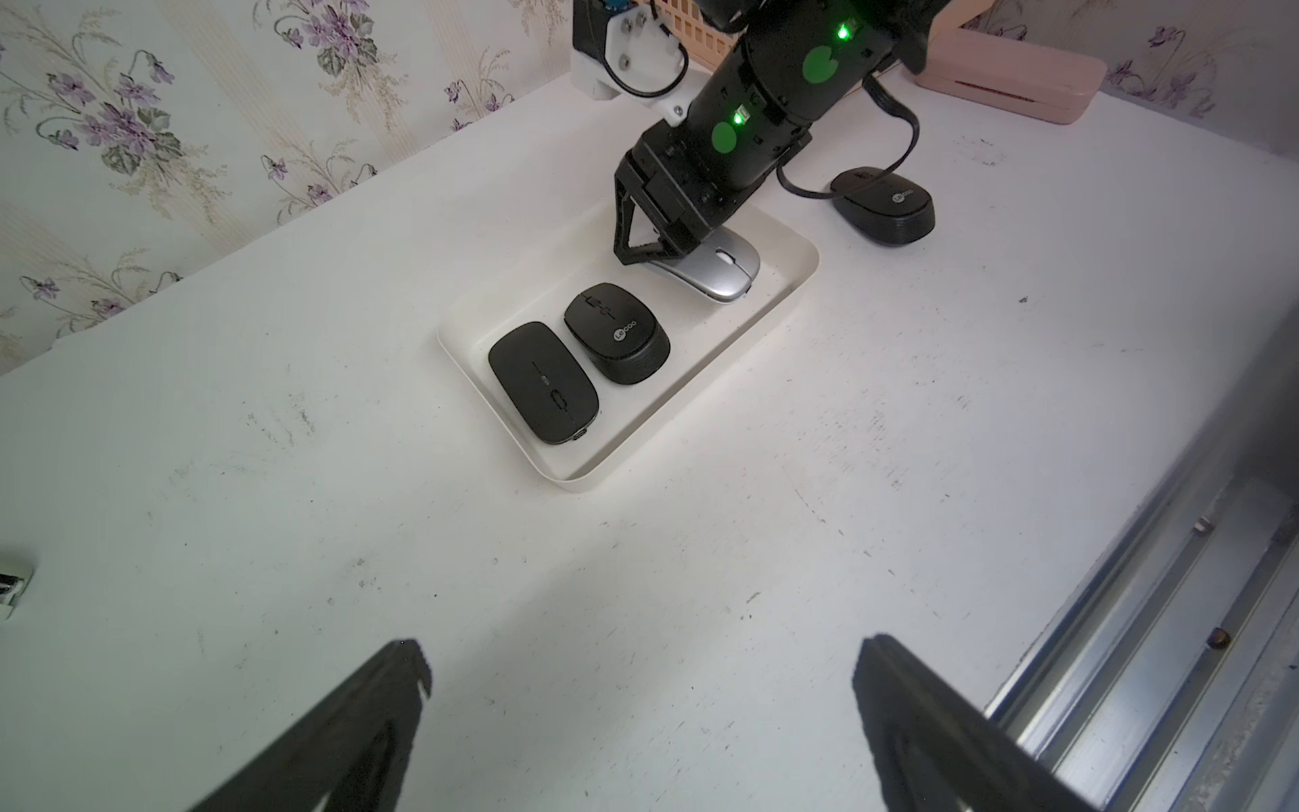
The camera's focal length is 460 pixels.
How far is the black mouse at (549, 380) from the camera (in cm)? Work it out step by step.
Physical size ≈ 5.7 cm
Endpoints: (514, 405), (577, 362)
Apparent size = sqrt((577 - 514)^2 + (405 - 362)^2) = 76 px
Distance from the camera = focal length * physical size / apparent size = 460 * 5.7 / 76 = 34.5 cm
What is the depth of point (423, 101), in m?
0.56
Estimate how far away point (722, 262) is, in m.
0.33
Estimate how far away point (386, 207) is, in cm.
50.4
